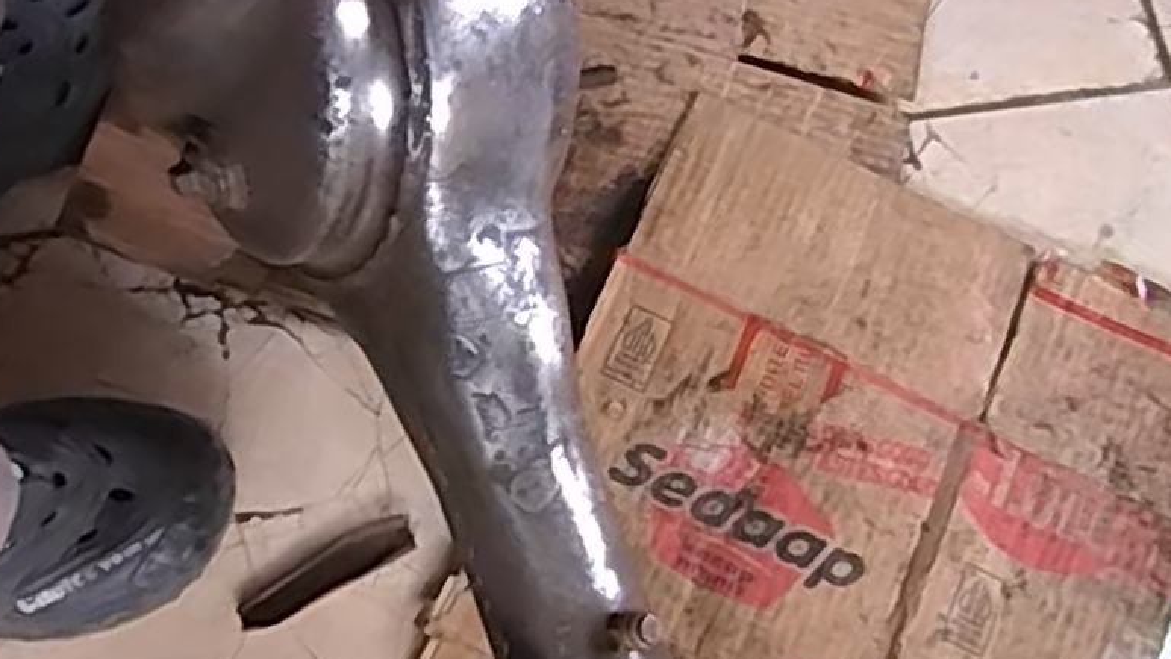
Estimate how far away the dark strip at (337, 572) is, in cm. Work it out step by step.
Endpoints: (239, 618), (409, 522)
Real span ≈ 10.8 cm
Apparent span = √((409 - 239)² + (618 - 522)²) = 195 px
Focal length ≈ 1080 px
Depth = focal length × real span / apparent span = 1080 × 10.8 / 195 = 59.8 cm
